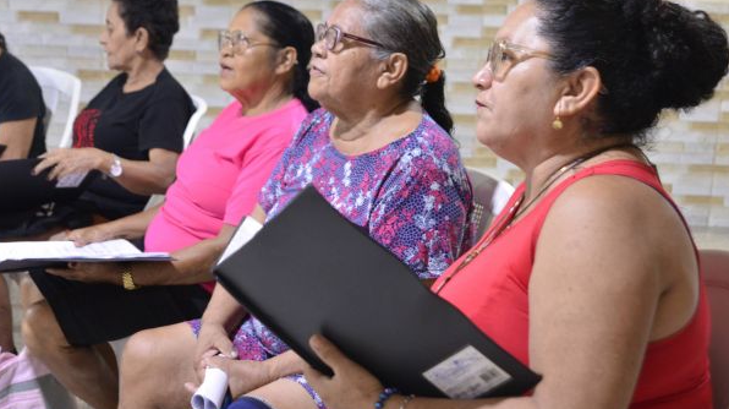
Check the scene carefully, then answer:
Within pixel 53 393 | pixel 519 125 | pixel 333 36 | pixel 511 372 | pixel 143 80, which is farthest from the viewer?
pixel 143 80

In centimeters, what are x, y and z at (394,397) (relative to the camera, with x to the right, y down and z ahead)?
(4, 24, 124)

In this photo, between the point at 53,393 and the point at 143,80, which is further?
the point at 143,80

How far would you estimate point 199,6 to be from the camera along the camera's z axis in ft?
15.1

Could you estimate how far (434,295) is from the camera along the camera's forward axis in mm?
1100

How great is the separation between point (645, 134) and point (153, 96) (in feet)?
6.08

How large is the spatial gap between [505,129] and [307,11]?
3446 millimetres

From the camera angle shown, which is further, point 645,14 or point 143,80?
point 143,80

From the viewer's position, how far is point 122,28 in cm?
299

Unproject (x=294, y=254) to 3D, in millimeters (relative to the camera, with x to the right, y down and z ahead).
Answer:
(-85, 60, 1194)

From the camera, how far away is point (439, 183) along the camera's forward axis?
1834mm

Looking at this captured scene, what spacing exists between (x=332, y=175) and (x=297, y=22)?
0.67 m

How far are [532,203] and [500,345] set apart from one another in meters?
0.24

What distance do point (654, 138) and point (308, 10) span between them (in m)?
3.42

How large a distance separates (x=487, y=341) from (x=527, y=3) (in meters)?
0.50

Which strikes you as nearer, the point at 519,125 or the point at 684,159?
the point at 519,125

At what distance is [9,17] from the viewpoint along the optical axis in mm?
4540

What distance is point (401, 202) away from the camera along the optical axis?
1.81 meters

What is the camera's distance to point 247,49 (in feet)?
7.97

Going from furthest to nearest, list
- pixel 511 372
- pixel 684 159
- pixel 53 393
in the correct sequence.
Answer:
1. pixel 684 159
2. pixel 53 393
3. pixel 511 372

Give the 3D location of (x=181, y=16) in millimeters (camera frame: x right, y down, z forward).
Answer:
(-854, -877, 4591)

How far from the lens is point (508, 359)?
3.60ft

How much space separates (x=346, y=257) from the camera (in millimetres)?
1150
